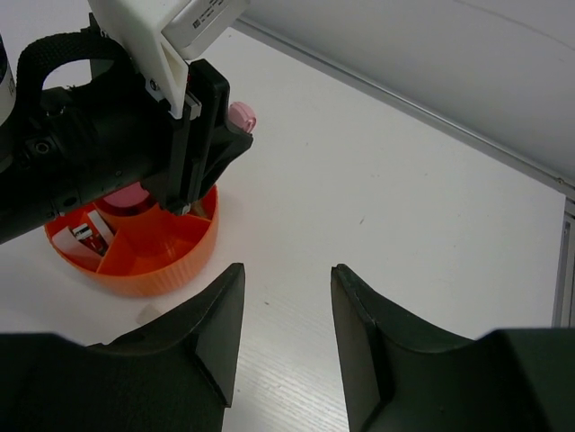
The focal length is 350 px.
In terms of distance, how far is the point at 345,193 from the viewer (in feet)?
1.549

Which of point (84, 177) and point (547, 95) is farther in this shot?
point (547, 95)

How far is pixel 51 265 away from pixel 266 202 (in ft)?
0.800

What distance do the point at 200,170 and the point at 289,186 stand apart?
24.4 cm

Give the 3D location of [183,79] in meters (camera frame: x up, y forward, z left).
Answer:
(0.065, 0.164, 0.051)

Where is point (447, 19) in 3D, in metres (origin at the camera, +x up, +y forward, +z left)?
(0.287, 0.500, -0.220)

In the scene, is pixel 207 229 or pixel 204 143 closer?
pixel 204 143

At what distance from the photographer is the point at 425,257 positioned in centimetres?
45.1

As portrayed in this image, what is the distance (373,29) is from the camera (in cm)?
55.5

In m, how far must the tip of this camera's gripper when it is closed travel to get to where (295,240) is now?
0.281

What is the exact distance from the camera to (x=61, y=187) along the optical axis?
0.161m

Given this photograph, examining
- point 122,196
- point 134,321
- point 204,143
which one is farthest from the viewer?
point 134,321

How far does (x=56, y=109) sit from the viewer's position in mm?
159

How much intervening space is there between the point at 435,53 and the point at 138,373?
61.8 cm

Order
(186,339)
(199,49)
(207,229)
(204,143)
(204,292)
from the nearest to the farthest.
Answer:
(186,339), (204,292), (199,49), (204,143), (207,229)

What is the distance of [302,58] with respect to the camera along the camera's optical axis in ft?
1.967

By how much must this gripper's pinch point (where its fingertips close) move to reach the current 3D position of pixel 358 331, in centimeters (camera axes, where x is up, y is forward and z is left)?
(-0.7, -5.7, -1.9)

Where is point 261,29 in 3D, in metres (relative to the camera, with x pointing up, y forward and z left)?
(0.335, 0.615, 0.057)

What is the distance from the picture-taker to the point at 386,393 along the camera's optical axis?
67mm

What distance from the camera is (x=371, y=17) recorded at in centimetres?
54.3

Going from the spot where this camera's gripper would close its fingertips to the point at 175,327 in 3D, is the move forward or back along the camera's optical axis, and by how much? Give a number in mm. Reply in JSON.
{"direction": "back", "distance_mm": 67}

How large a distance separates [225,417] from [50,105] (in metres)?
0.153

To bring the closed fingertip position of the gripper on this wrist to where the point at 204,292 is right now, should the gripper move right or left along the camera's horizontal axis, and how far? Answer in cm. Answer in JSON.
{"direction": "left", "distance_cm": 2.5}

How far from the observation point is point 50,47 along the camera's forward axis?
0.486 ft

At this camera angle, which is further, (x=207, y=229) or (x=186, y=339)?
(x=207, y=229)

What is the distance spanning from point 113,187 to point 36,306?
0.253 metres

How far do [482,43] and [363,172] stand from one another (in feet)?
0.844
